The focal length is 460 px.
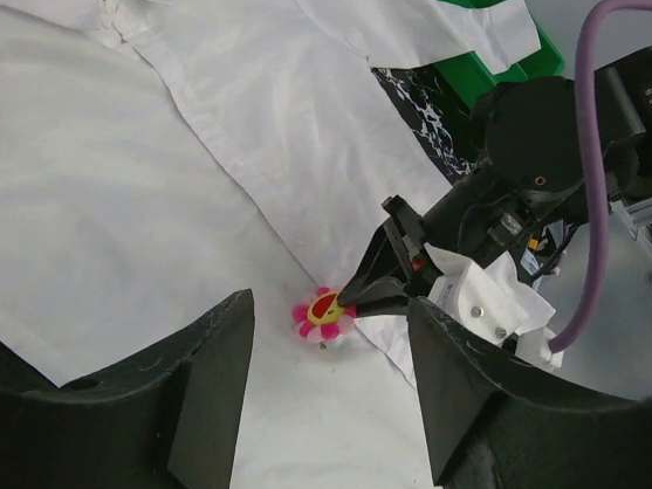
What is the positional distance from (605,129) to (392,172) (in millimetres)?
312

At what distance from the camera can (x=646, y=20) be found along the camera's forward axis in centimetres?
67.1

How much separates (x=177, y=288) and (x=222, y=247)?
0.172 feet

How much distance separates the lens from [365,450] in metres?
0.387

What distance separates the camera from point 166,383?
3.08 inches

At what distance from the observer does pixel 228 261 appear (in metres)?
0.382

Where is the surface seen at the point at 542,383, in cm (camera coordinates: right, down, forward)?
(3.8, 2.5, 7.9)

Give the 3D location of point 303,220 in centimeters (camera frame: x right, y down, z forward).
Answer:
(-2.1, -2.3, 43.6)

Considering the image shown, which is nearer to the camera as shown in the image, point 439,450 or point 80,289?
point 439,450

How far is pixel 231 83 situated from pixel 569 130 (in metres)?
0.325

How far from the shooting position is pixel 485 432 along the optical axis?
74 mm

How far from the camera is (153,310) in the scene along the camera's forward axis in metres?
0.337

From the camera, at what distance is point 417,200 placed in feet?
1.742

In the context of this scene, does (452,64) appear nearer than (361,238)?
No

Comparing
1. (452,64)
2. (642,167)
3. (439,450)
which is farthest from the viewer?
(452,64)

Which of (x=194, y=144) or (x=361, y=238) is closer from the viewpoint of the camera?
(x=194, y=144)

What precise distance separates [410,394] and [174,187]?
284mm

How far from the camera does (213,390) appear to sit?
10.3 cm

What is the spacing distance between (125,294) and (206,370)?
0.262 meters

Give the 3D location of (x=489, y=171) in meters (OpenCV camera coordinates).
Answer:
(0.105, -0.047, 0.290)

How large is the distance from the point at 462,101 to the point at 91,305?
56.0cm

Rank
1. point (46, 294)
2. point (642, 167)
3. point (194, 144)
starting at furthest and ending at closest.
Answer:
1. point (194, 144)
2. point (46, 294)
3. point (642, 167)

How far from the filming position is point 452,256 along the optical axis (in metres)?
0.266
